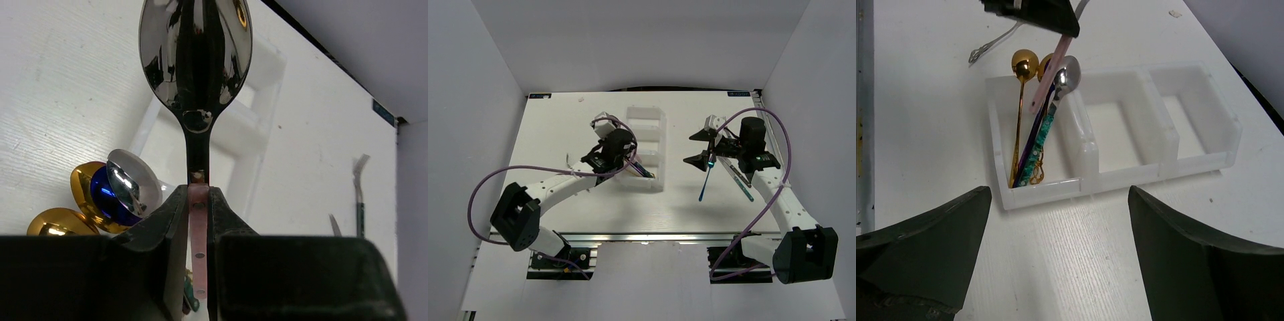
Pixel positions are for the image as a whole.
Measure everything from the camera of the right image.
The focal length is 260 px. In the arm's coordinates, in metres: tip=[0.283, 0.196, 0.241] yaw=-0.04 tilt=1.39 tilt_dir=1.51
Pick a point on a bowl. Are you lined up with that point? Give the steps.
Bowl: at (1067, 74)
Spot straight below the gripper: (1040, 257)
Offset right in the image ≈ 0.018 m
Offset up in the image ≈ 0.234 m
Image right, in the arm's axes = (cos(yaw), sin(yaw)) = (cos(-0.04), sin(-0.04)) = (0.999, -0.040)
Image up, in the arm's axes = (-sin(yaw), cos(yaw)) = (0.040, 0.999)
Move = offset right × image right + offset up × image up = 0.018 × (0.999, -0.040) + 0.234 × (0.040, 0.999) = (0.027, 0.233) m
Goal = tip + move = (0.283, 0.196) + (0.027, 0.233) = (0.310, 0.429) m
Distance to move = √(0.027² + 0.233²) = 0.235 m
Lined up (within 0.02 m)? 0.235 ≥ 0.02, so no
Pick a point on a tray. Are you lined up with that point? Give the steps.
Tray: at (1157, 170)
Spot straight below the gripper: (1040, 257)
Offset right in the image ≈ 0.160 m
Offset up in the image ≈ 0.119 m
Image right, in the arm's axes = (cos(yaw), sin(yaw)) = (cos(-0.04), sin(-0.04)) = (0.999, -0.040)
Image up, in the arm's axes = (-sin(yaw), cos(yaw)) = (0.040, 0.999)
Move = offset right × image right + offset up × image up = 0.160 × (0.999, -0.040) + 0.119 × (0.040, 0.999) = (0.165, 0.112) m
Goal = tip + move = (0.283, 0.196) + (0.165, 0.112) = (0.448, 0.308) m
Distance to move = √(0.165² + 0.112²) = 0.199 m
Lined up (within 0.02 m)? 0.199 ≥ 0.02, so no
